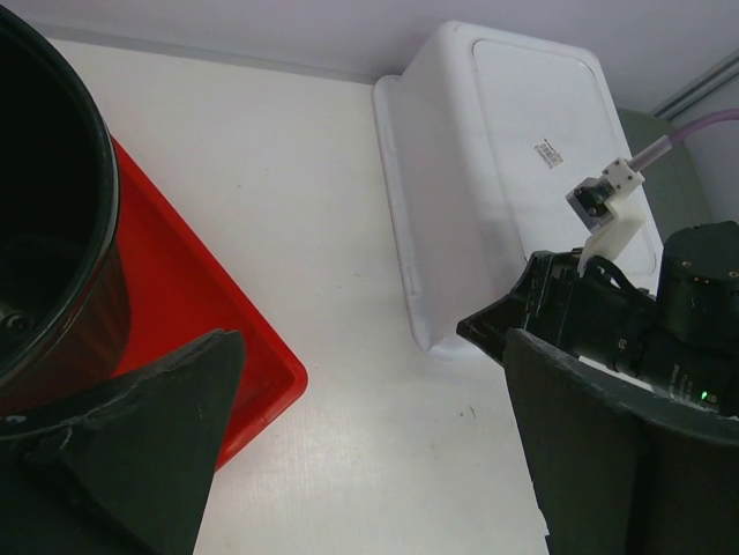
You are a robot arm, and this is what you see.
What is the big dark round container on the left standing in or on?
The dark round container is standing in a red tray.
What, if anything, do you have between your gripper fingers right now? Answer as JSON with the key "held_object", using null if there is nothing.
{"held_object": null}
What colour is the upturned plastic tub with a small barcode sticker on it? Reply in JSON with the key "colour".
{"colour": "white"}
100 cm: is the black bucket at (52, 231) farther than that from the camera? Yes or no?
No
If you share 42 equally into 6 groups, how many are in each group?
There are 7 in each group.
